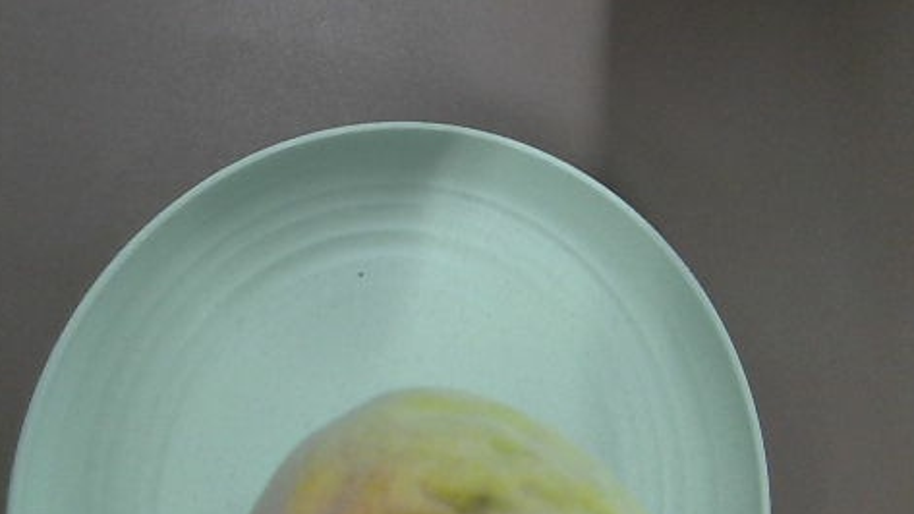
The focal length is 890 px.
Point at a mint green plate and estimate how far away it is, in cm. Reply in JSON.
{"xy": [354, 263], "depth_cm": 29.4}
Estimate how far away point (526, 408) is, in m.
0.30
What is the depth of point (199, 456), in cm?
27.4
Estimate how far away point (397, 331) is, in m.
0.29
